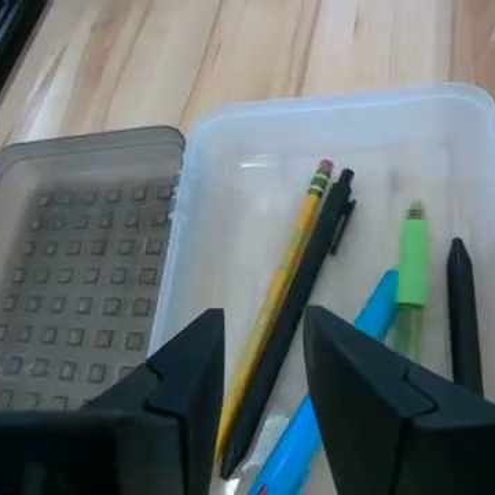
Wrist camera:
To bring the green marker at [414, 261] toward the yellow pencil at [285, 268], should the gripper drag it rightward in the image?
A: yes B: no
B
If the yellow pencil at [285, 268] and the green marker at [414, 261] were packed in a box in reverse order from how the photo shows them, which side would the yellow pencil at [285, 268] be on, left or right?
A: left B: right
B
